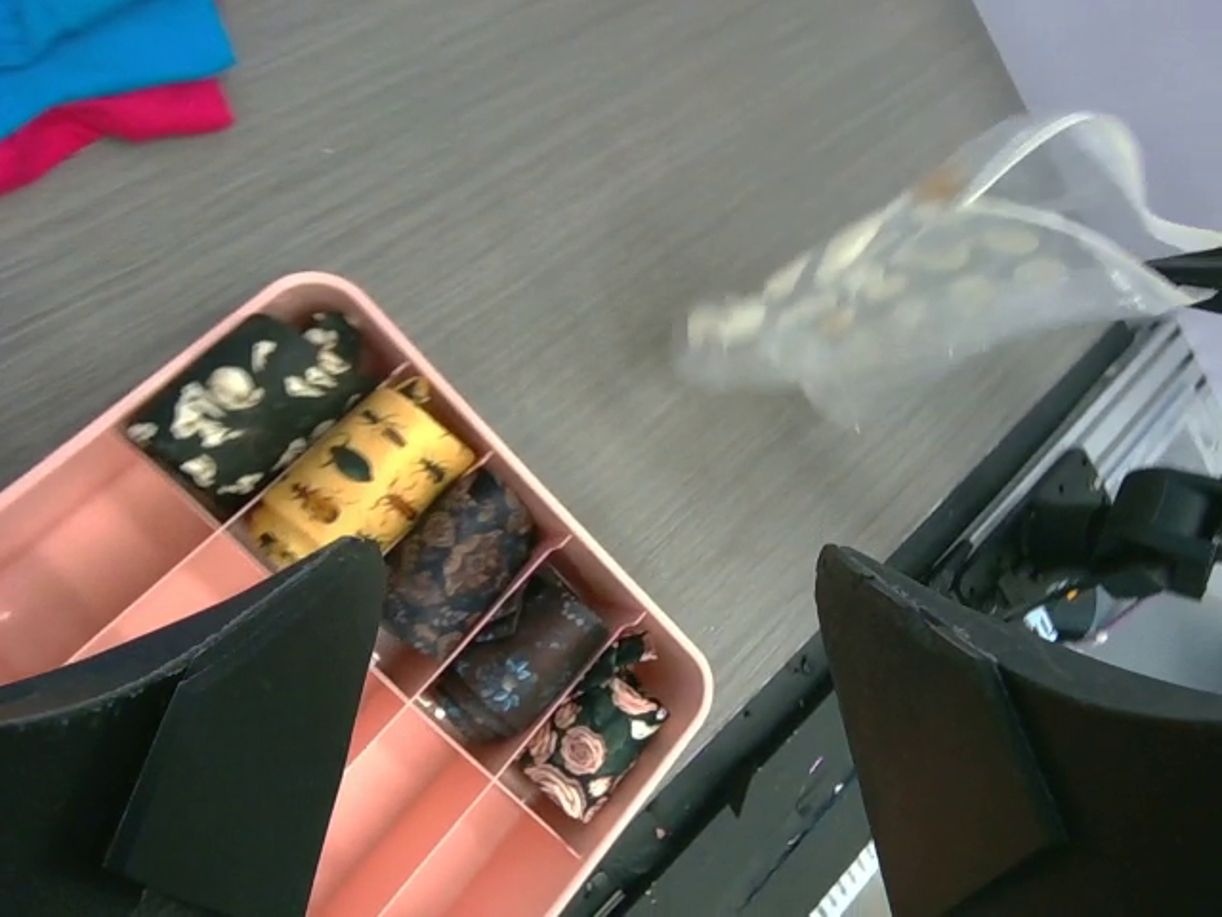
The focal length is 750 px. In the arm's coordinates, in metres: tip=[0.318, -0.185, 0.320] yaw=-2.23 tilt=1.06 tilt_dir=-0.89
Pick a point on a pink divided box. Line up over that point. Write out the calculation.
Pink divided box: at (669, 650)
Spot straight below the gripper: (421, 560)
Error right in the picture: about 0.139 m
Error up in the picture: about -0.048 m
Picture right, in the arm's axes = (cos(yaw), sin(yaw)) = (cos(-2.23), sin(-2.23)) = (-0.612, -0.790)
Picture up, in the arm's axes = (-sin(yaw), cos(yaw)) = (0.790, -0.612)
Move = error right * picture right + error up * picture up = 0.139 * (-0.612, -0.790) + (-0.048) * (0.790, -0.612) = (-0.123, -0.080) m
Goal = tip + move = (0.318, -0.185) + (-0.123, -0.080) = (0.195, -0.265) m
Distance to move = sqrt((-0.123)^2 + (-0.080)^2) = 0.147 m
Lined up before moving (within 0.02 m)? 0.147 >= 0.02, so no
